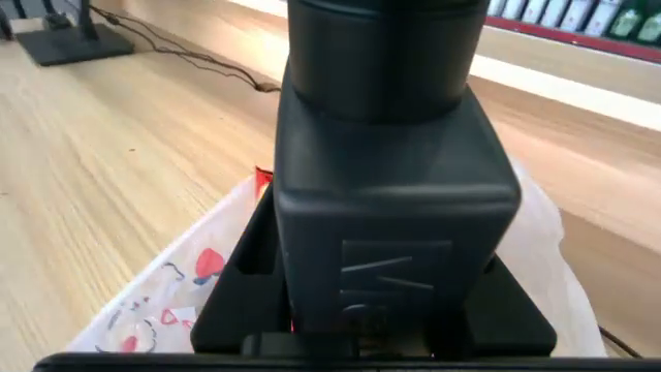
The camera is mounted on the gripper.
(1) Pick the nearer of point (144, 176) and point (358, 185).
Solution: point (358, 185)
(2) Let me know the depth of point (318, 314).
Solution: 2.9 in
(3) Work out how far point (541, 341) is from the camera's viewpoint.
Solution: 2.7 in
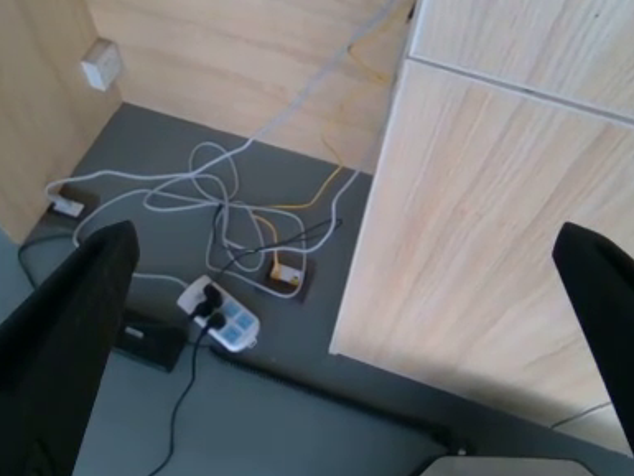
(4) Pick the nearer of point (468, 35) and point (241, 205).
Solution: point (468, 35)
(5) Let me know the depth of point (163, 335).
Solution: 39.3 in
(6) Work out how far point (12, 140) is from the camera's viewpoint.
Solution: 38.7 in
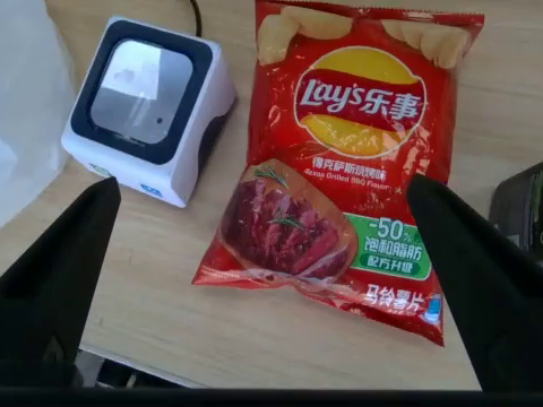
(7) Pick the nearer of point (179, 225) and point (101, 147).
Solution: point (101, 147)
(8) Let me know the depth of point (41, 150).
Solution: 10.6 in
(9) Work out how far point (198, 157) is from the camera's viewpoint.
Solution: 11.1 in
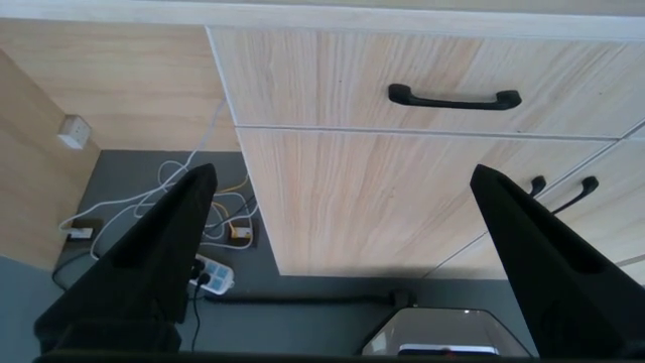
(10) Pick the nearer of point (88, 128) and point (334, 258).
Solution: point (334, 258)
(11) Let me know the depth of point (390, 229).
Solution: 24.9 in
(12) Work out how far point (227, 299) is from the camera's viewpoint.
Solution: 37.3 in
